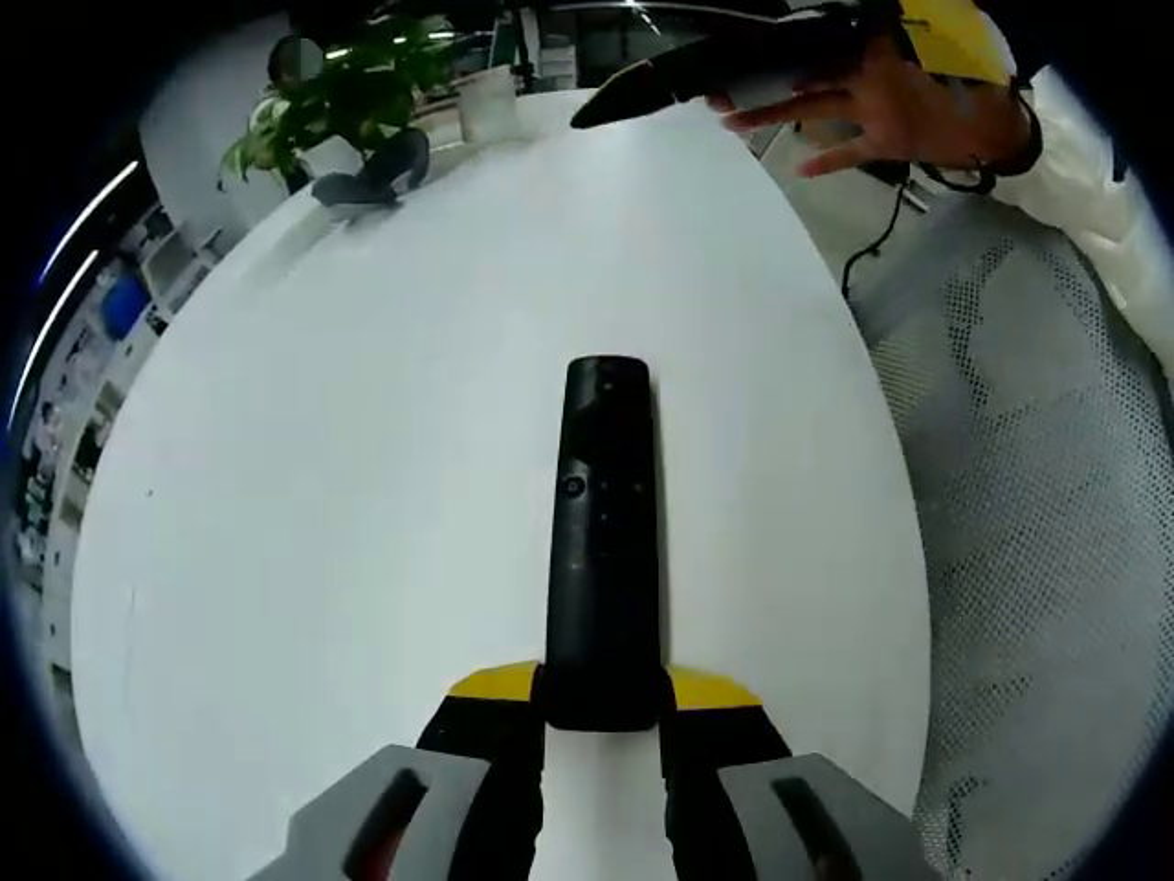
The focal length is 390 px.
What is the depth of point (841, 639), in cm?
12.3
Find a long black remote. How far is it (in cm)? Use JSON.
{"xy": [600, 680], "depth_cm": 10.5}
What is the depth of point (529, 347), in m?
0.196
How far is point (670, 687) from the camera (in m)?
0.093
